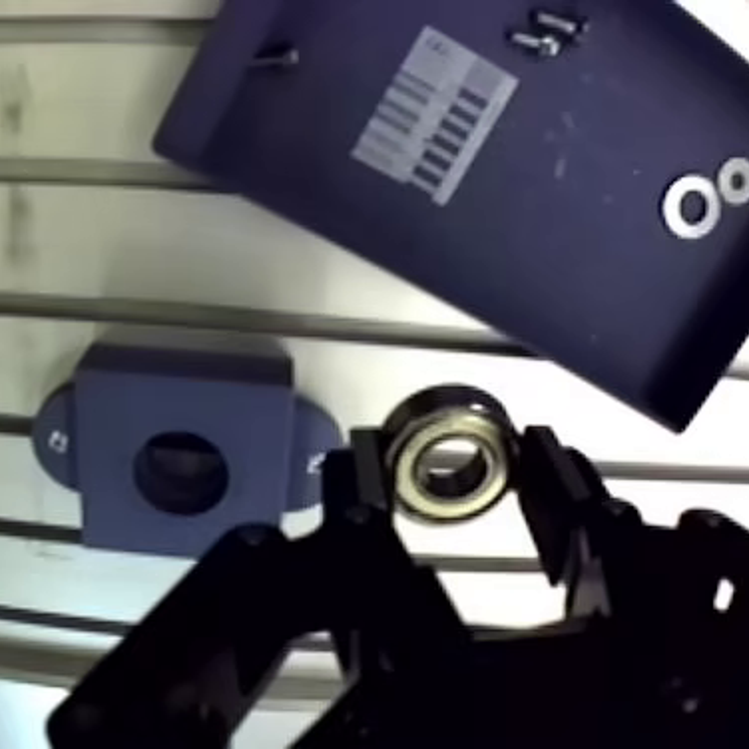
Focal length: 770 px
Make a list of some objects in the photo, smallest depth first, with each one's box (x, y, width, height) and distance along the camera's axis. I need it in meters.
- metal screw: [249, 46, 52, 22], 0.220 m
- metal screw: [508, 32, 56, 26], 0.221 m
- metal washer: [661, 173, 60, 68], 0.248 m
- dark blue plastic part: [32, 343, 311, 213], 0.258 m

